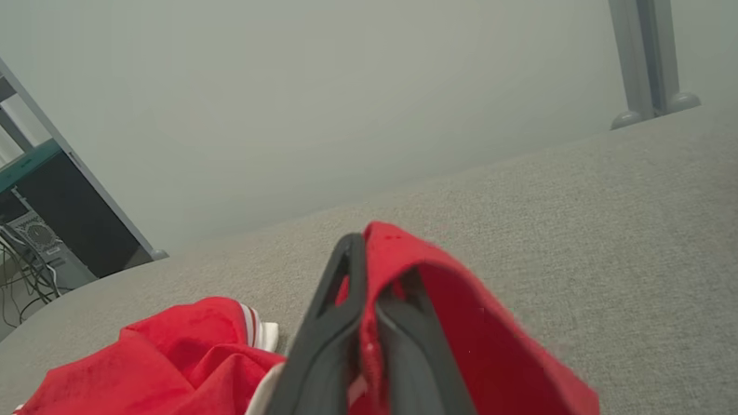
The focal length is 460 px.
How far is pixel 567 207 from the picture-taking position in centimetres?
32.2

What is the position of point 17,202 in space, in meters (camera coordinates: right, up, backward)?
(-1.078, 0.016, -1.379)

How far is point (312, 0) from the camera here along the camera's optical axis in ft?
2.137

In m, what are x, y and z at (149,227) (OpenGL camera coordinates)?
(-0.468, -0.043, -0.972)

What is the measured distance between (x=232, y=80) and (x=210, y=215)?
298 mm

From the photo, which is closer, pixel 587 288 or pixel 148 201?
pixel 587 288

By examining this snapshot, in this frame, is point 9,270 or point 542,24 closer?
point 542,24

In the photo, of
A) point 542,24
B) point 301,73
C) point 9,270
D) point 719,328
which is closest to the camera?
point 719,328

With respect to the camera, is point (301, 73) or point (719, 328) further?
point (301, 73)

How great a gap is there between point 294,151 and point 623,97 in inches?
20.20

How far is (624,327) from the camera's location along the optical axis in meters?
0.223

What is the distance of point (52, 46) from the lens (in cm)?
77.0

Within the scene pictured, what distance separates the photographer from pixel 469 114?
0.701m

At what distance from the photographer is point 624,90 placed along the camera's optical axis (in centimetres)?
64.2

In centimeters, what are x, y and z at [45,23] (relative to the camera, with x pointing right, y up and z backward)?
(-54.1, 30.7, -74.8)

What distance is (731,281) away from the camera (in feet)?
0.721

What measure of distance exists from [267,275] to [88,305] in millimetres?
288

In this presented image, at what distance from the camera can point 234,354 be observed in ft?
0.815

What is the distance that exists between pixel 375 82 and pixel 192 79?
30.8 cm

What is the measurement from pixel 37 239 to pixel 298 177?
116.6 cm

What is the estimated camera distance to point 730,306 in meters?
0.210

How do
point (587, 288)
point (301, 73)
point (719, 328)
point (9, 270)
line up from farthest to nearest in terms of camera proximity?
point (9, 270) → point (301, 73) → point (587, 288) → point (719, 328)

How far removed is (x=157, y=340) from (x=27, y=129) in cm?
197.6
